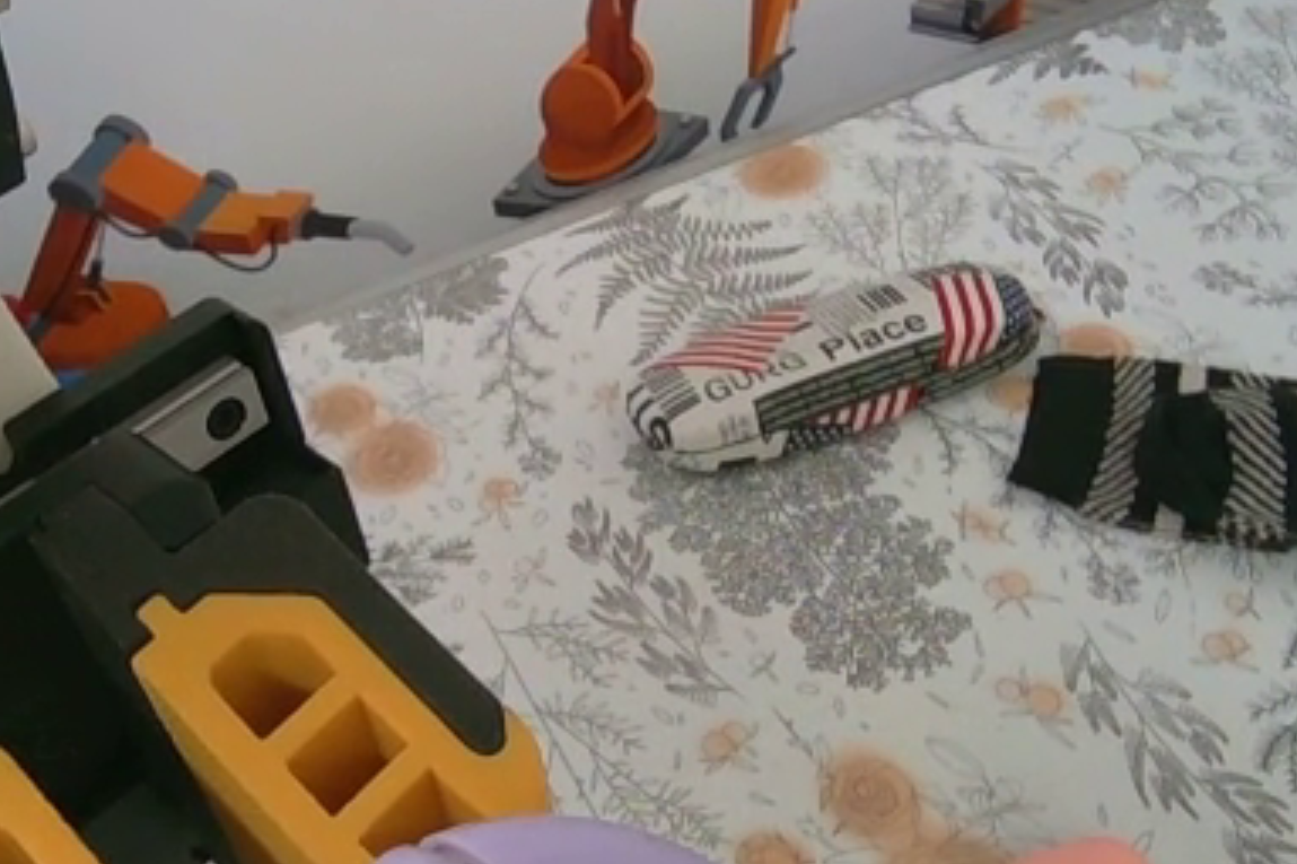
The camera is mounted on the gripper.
### If a laser pointer held at the printed roll put its dot on the striped sock at (1295, 469), in which direction across the image was it shining, right or left?
right

### Which direction, left or right as seen in the image, should the striped sock at (1295, 469) be nudged to get it farther from the printed roll?
right

